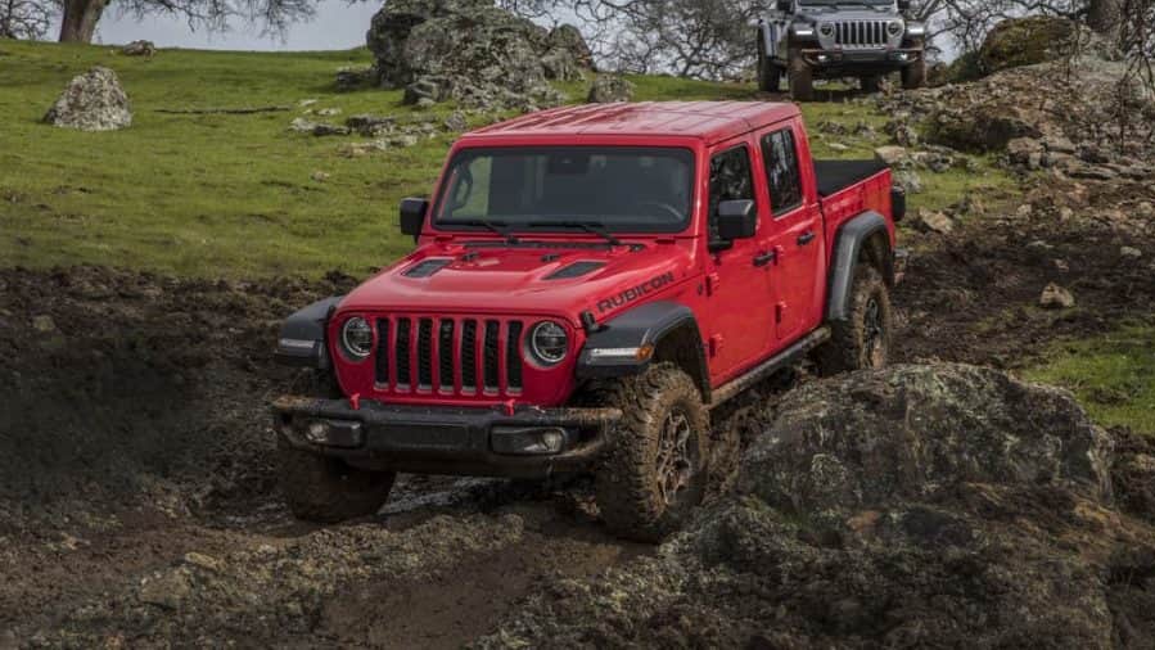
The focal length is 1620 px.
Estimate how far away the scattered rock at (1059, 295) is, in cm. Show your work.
Edges: (1038, 302), (1075, 301)
True size: about 36.0 cm
Size in the image = sqrt((1075 - 1038)^2 + (302 - 301)^2) = 37 px
Depth = focal length * true size / size in the image = 1620 * 36.0 / 37 = 1576.2 cm
